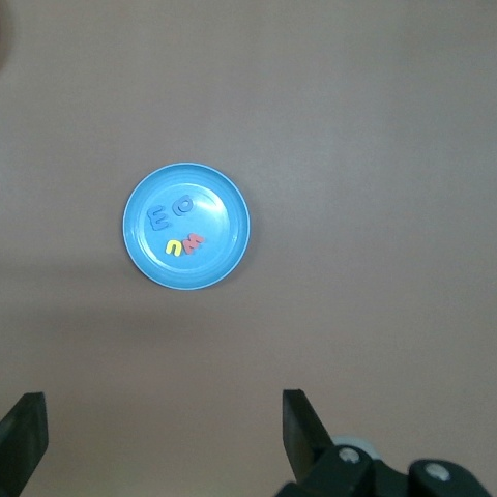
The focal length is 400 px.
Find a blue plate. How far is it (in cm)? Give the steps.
Position in the image: (185, 220)
Edges: (123, 226), (249, 226)
Apparent size = 249 - 123 = 126 px
Real size ~ 19.5 cm
Distance = focal length * real size / apparent size = 400 * 19.5 / 126 = 61.9 cm
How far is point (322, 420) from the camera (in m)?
0.667
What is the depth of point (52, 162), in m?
0.644
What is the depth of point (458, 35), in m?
0.603
